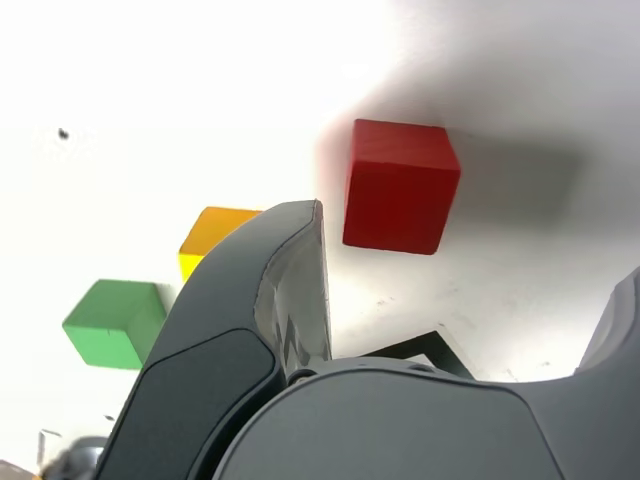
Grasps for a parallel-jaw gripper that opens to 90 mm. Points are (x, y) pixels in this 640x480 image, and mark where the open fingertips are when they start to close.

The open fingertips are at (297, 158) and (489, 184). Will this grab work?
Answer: Yes

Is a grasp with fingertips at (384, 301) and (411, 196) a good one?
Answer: No

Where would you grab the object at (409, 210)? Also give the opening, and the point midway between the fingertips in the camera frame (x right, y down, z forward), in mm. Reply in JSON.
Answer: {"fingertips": [[324, 167], [462, 180]], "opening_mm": 62, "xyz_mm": [34, -30, 176]}

